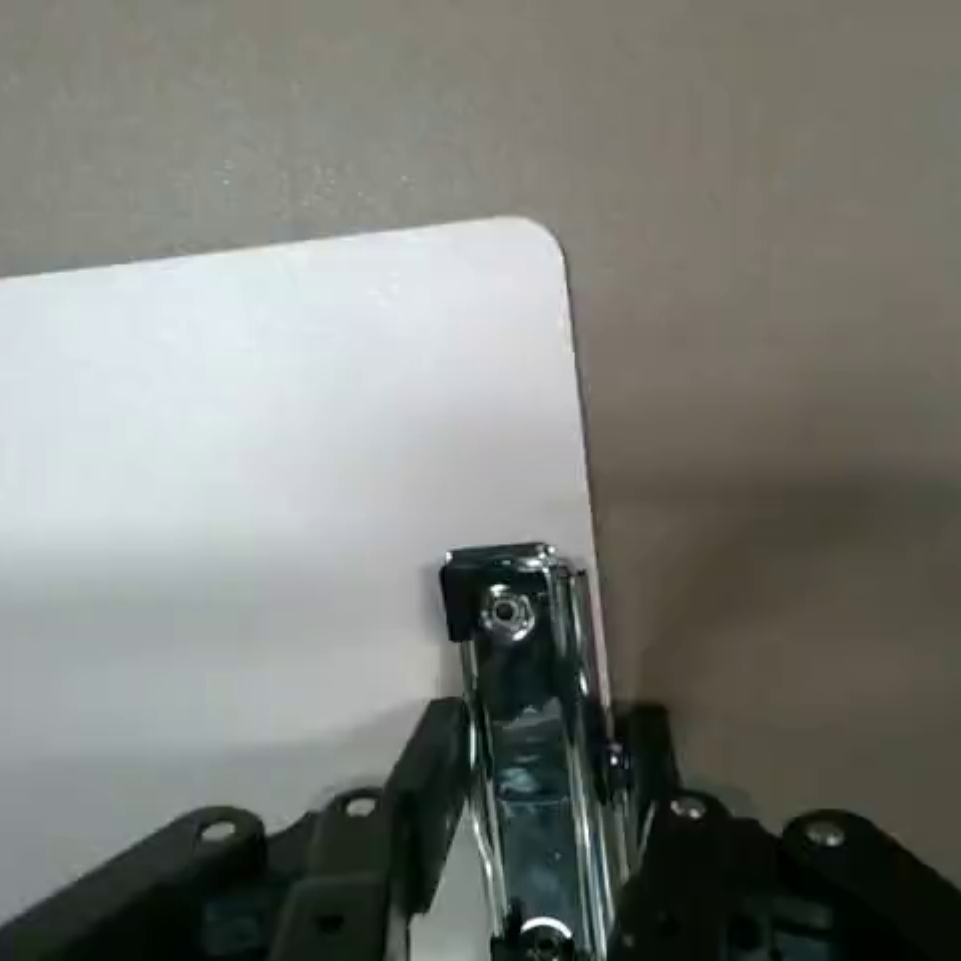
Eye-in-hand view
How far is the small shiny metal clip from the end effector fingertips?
About 0.6 inches.

